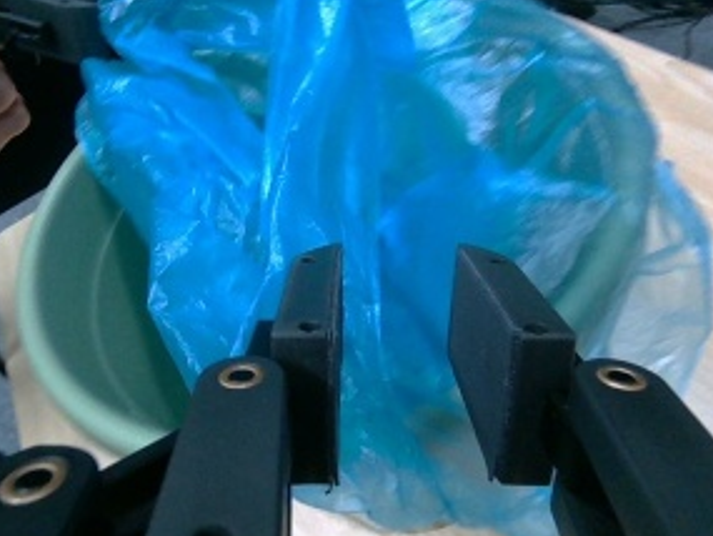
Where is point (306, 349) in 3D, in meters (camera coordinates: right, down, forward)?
(-0.007, 0.011, 0.075)

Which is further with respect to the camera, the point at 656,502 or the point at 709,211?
the point at 709,211

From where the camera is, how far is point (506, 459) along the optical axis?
0.269 ft

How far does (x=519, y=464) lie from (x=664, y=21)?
1.699 meters

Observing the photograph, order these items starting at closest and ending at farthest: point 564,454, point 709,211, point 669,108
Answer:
point 564,454
point 709,211
point 669,108

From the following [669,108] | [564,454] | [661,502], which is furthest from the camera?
[669,108]

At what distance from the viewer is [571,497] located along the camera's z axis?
72 mm

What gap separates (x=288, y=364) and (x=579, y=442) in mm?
39

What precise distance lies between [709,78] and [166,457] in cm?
50.9

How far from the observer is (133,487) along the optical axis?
0.065m

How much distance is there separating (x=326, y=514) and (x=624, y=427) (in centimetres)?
27.4

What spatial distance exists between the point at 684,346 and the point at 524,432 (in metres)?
0.284

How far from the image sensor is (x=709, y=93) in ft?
1.401

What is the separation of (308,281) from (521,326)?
0.114ft

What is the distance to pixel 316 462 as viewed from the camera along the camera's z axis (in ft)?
0.259

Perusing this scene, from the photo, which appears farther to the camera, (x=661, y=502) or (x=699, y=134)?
(x=699, y=134)

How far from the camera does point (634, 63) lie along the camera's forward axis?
1.535 feet

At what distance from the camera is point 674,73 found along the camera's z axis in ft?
1.478

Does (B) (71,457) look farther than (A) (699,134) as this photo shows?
No

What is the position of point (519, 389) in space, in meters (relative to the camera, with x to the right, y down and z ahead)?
(0.023, 0.017, 0.078)

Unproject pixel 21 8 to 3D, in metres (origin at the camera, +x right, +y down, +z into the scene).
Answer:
(-0.145, -0.112, 0.229)

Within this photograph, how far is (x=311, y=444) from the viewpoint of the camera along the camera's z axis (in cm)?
7.8

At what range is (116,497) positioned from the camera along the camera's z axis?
0.063 meters
